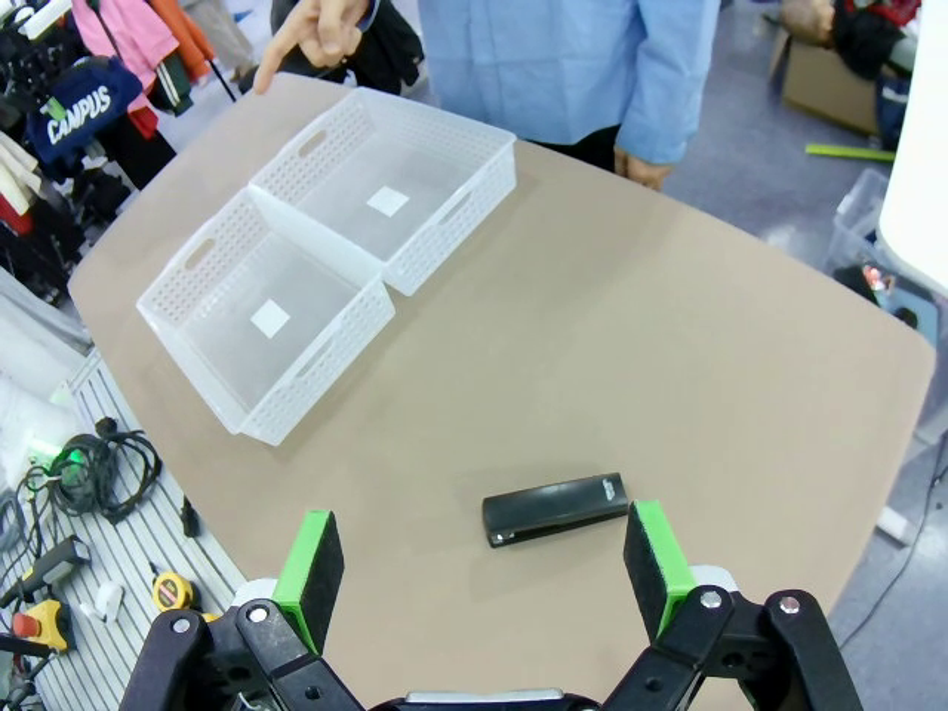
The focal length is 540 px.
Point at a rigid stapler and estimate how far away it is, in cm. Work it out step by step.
Location: (557, 508)
Edge pixels: (482, 525), (623, 490)
Size in the image = sqrt((623 - 482)**2 + (525 - 490)**2) = 145 px
True size ~ 11.4 cm
Distance from the camera = focal length * true size / size in the image = 540 * 11.4 / 145 = 42.5 cm
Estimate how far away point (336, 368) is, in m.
0.54
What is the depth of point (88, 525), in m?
0.71
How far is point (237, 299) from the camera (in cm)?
64.3
